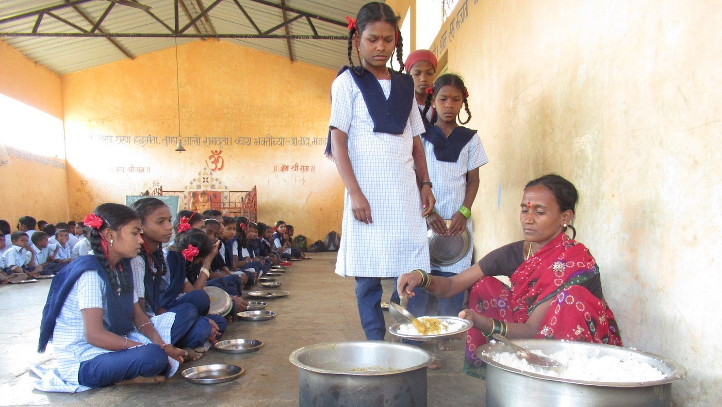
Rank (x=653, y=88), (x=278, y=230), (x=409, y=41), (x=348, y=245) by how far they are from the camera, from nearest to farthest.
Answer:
(x=653, y=88) → (x=348, y=245) → (x=409, y=41) → (x=278, y=230)

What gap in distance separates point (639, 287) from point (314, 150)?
1316 cm

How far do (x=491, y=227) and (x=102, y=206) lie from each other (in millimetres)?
2895

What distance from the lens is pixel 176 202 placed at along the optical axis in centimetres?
1166

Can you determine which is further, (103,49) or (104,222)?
(103,49)

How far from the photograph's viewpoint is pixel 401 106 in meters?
2.38

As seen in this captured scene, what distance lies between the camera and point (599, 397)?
121cm

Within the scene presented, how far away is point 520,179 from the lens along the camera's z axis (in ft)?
11.1

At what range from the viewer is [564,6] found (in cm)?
265

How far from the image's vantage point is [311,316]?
409 cm

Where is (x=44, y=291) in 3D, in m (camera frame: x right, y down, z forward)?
(-3.89, 1.08, 6.01)

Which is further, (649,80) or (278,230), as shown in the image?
(278,230)

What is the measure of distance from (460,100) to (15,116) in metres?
13.0

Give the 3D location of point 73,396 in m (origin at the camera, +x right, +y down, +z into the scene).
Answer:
(-1.31, 0.88, 2.23)

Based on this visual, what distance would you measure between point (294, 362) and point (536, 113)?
2271 mm

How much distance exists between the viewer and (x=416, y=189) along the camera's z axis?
244 centimetres

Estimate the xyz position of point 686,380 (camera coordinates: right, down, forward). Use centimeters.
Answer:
(112, 61, 168)

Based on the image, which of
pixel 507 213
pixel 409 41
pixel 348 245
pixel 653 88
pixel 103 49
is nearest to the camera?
pixel 653 88

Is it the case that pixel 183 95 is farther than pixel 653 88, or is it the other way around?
pixel 183 95

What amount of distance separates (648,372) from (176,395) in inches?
74.8

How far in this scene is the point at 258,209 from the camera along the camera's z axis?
47.3 feet

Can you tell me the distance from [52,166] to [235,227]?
10307 mm

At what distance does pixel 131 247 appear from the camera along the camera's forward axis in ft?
8.00
